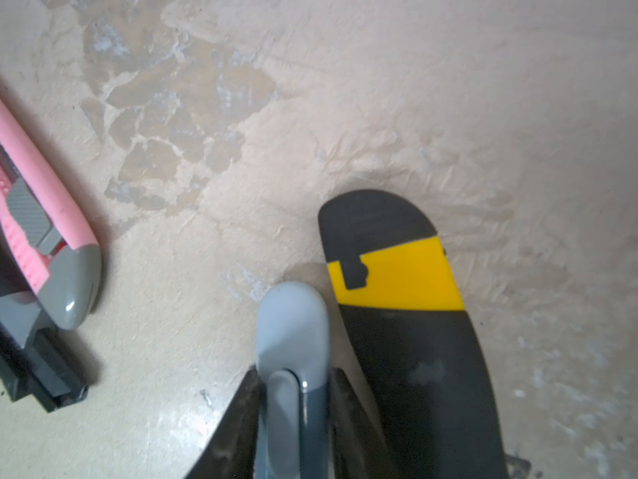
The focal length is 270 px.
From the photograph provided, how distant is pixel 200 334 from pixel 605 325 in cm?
14.7

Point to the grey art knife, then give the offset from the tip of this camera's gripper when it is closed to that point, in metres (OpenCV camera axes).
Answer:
[292,327], offset (-0.001, -0.023, -0.008)

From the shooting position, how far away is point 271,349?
0.086 metres

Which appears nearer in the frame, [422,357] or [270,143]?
[422,357]

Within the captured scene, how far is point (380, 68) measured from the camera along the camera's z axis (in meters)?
0.112

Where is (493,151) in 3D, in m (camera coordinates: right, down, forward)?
(0.064, -0.031, 0.106)

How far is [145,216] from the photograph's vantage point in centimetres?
11.5

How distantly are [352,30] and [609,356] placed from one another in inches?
5.70

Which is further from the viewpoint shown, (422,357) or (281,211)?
(281,211)

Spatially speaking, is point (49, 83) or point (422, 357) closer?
point (422, 357)

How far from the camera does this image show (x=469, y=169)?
106mm

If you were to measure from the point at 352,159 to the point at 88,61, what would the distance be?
13.9cm

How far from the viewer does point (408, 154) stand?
0.108 meters

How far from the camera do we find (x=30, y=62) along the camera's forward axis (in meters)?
0.126

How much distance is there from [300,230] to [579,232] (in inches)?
3.88

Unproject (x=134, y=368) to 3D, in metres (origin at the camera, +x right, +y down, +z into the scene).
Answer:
(-0.081, 0.053, 0.111)

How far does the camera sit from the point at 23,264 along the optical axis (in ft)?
0.345

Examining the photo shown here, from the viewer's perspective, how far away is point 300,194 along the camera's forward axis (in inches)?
4.35
